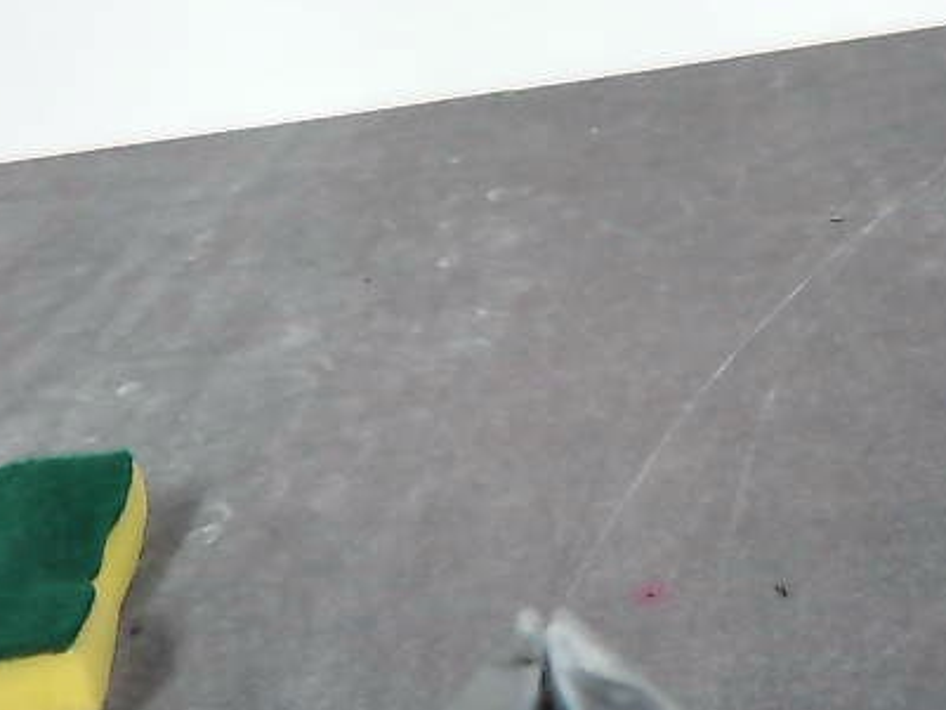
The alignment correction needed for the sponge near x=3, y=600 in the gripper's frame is 14.8 cm left and 7.4 cm down.
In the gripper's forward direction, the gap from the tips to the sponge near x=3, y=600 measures 14.2 cm.
